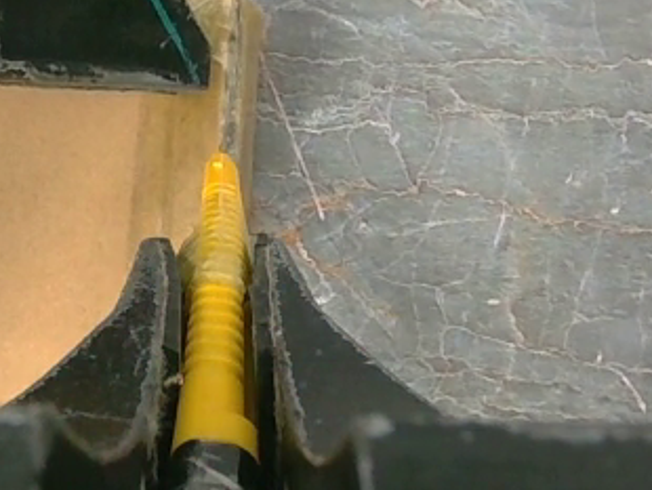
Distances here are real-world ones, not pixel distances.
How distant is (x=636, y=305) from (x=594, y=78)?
0.210 feet

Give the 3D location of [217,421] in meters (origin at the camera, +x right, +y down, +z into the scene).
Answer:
(-0.012, 0.019, 0.092)

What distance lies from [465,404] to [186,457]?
15.3cm

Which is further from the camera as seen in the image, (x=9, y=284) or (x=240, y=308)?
(x=9, y=284)

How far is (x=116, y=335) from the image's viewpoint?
0.10 m

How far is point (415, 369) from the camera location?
231mm

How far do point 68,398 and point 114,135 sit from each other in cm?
14.0

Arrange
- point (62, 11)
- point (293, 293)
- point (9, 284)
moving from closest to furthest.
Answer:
point (293, 293), point (62, 11), point (9, 284)

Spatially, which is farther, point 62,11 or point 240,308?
point 62,11

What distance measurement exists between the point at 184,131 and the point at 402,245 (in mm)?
70

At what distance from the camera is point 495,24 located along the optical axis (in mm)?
244

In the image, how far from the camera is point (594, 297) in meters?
0.23

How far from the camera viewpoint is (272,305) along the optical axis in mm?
112

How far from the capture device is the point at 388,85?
0.24m

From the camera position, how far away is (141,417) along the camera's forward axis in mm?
77

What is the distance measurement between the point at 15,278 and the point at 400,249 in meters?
0.10

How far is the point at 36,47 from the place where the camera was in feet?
0.51

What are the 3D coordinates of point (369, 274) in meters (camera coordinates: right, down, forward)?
(0.012, 0.008, 0.236)

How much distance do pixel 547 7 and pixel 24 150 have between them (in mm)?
156

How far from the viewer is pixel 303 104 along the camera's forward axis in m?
0.24

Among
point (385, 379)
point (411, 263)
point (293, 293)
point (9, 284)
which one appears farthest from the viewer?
point (411, 263)

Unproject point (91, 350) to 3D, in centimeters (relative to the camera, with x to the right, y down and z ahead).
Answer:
(-2.7, 1.2, 9.6)

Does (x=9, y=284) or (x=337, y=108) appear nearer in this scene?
(x=9, y=284)
